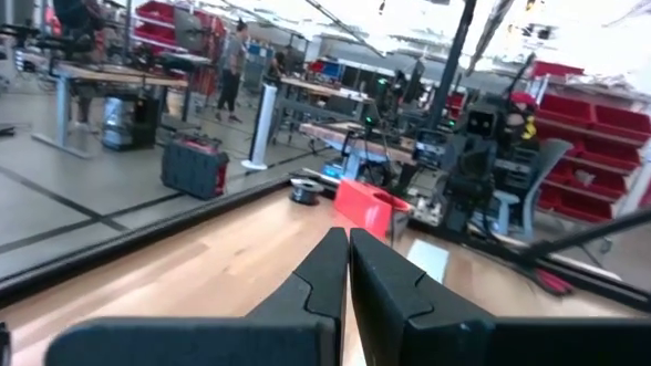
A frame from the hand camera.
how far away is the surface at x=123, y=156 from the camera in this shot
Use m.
It's about 3.68 meters away.

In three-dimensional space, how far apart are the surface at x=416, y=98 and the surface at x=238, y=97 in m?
About 2.50 meters apart.

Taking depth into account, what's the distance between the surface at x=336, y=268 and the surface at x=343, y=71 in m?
Straight line: 4.68 meters.

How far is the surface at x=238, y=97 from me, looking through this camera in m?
4.84 meters.

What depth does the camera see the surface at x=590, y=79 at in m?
Around 3.67 meters.

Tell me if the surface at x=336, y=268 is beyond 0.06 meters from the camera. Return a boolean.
true

